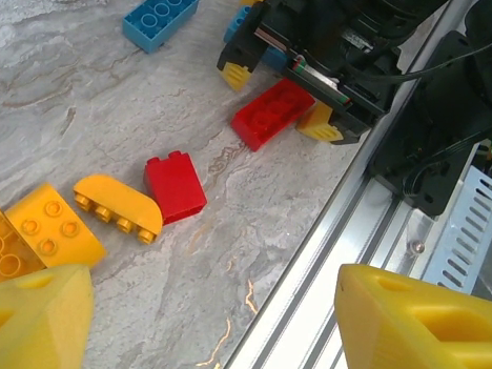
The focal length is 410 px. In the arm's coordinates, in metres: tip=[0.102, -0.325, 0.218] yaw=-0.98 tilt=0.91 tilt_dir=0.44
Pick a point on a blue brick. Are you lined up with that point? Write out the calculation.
Blue brick: pixel (164, 13)
Going straight down, the gripper lands at: (153, 316)
Gap right in the image: about -0.007 m, ignoring height (the point only appears right of the landing spot because of the viewpoint)
Gap up in the image: about 0.236 m
Image right, in the arm's axes = (cos(yaw), sin(yaw)) = (cos(-0.98), sin(-0.98)) = (0.557, -0.830)
Image up, in the arm's axes = (-sin(yaw), cos(yaw)) = (0.830, 0.557)
Move = gap right * image right + gap up * image up = -0.007 * (0.557, -0.830) + 0.236 * (0.830, 0.557) = (0.192, 0.137) m
New position = tip + move = (0.102, -0.325) + (0.192, 0.137) = (0.294, -0.188) m
Distance to move = sqrt(0.192^2 + 0.137^2) = 0.236 m
Lined up (within 0.02 m)? 0.236 >= 0.02, so no
